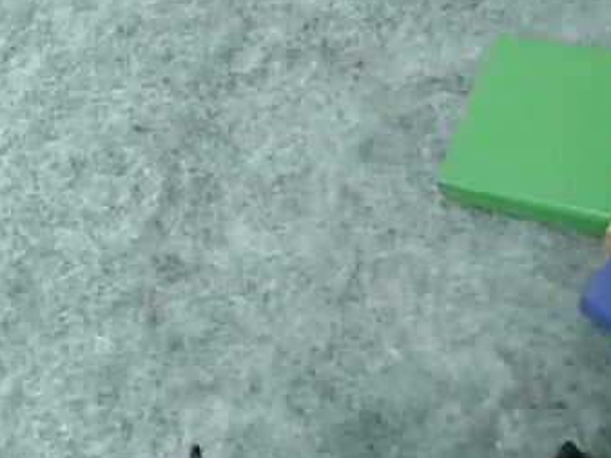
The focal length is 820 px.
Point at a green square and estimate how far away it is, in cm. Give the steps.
Position in the image: (559, 120)
Edges: (525, 215), (582, 45)
Apparent span = √((582 − 525)² + (215 − 45)²) = 179 px
True span ≈ 3.8 cm
Depth = focal length × true span / apparent span = 820 × 3.8 / 179 = 17.4 cm
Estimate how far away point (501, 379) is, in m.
0.156
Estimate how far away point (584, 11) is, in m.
0.180
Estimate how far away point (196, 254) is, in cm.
18.6
